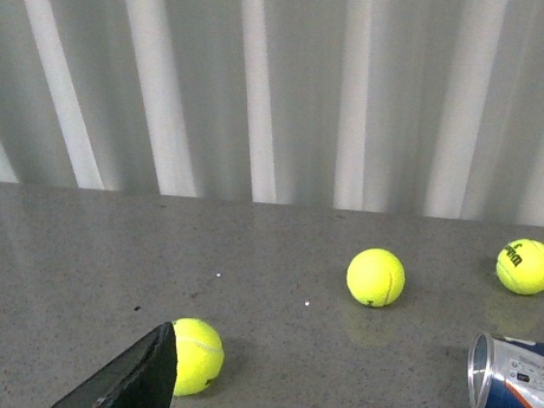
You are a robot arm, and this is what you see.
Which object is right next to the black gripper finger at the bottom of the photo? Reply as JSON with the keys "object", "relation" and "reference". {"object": "tennis ball", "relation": "next to", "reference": "black gripper finger"}
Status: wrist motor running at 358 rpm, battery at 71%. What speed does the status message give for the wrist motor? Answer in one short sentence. The wrist motor is running at 358 rpm.
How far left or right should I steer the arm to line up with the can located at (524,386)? About 6.4 inches right, I think.
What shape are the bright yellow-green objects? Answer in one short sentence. They are round, like spheres.
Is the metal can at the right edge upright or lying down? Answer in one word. Lying
